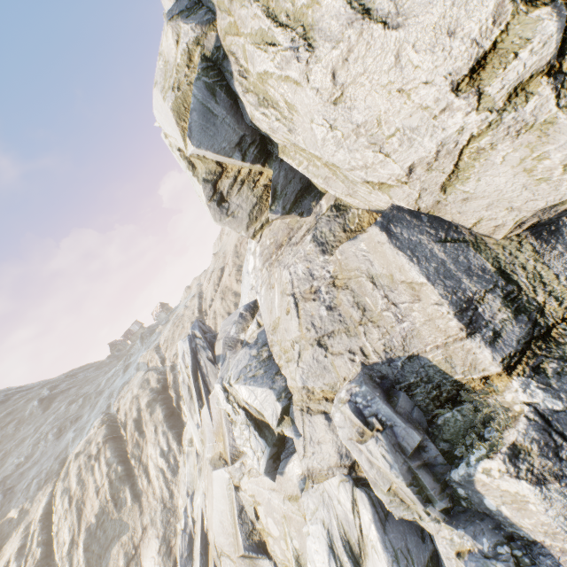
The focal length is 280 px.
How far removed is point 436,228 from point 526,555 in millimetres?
8322

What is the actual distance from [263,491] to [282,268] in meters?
10.8

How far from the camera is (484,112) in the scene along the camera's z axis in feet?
18.5

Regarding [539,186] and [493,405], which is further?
[493,405]

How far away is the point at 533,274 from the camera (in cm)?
717

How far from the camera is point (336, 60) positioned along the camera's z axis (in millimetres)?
6805

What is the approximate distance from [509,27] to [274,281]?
36.3 ft

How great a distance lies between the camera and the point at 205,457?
1852 cm

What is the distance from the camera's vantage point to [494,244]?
7.70 meters

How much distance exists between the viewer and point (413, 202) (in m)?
8.48

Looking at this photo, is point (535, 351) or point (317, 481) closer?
point (535, 351)

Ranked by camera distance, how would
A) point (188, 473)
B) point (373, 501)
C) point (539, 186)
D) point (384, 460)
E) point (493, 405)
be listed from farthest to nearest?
point (188, 473) > point (373, 501) > point (384, 460) > point (493, 405) > point (539, 186)

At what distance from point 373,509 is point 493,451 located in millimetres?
4218

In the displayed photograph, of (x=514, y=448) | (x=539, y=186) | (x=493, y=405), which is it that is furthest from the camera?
(x=493, y=405)

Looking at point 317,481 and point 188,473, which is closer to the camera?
point 317,481

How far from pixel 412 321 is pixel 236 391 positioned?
9.42 meters

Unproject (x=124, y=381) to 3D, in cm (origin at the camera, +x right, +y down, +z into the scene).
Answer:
(-2624, 1615, 4678)

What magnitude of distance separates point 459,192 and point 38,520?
4791 cm

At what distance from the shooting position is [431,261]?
815 centimetres

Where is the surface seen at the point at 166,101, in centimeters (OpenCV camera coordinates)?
(-470, -735, 1144)

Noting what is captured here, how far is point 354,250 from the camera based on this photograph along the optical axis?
391 inches

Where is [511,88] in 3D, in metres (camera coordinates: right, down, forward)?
(4.16, -3.56, 5.17)

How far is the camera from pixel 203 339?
19.3 metres
